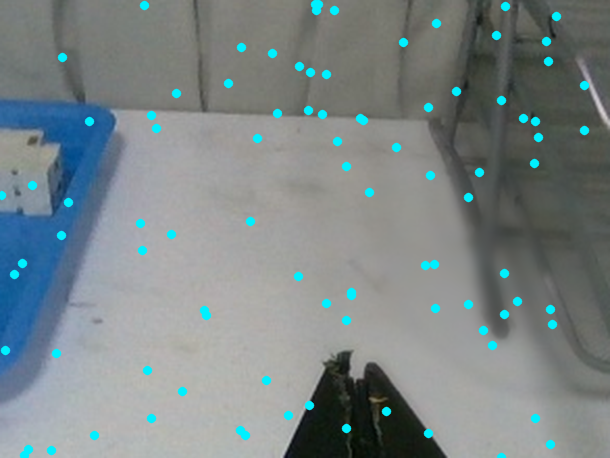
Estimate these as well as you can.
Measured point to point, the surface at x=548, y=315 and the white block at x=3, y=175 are 38 cm apart.
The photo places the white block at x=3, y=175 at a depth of 57 cm.
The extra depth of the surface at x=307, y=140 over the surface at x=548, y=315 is 18 cm.
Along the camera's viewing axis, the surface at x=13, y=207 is 59 cm out.
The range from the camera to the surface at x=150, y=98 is 73 cm.
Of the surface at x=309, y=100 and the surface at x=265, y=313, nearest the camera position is the surface at x=265, y=313.
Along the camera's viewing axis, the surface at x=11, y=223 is 58 cm out.
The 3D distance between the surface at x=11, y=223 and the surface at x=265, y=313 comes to 20 cm.
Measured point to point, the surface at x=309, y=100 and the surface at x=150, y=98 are 14 cm apart.
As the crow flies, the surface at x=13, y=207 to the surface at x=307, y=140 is 25 cm.
